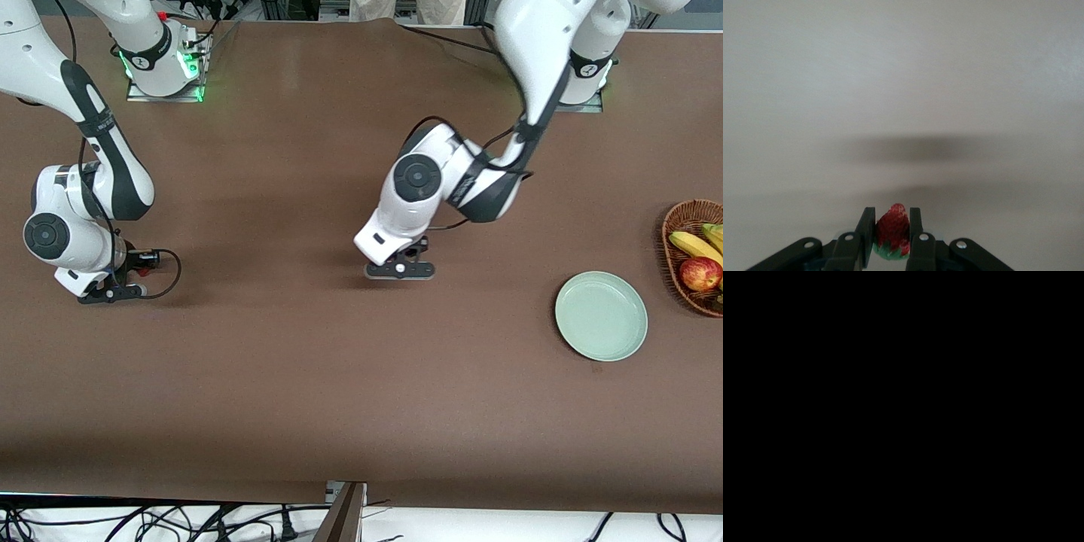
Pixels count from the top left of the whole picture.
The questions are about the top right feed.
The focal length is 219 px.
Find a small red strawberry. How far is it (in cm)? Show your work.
Location: (894, 229)
Edges: (891, 206), (891, 259)
Size in the image = 259 − 206 = 53 px
True size ≈ 3.4 cm
Distance = focal length × true size / size in the image = 219 × 3.4 / 53 = 14.0 cm
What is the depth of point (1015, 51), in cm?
23.8
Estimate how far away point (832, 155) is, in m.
0.24
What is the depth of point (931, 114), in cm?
24.4
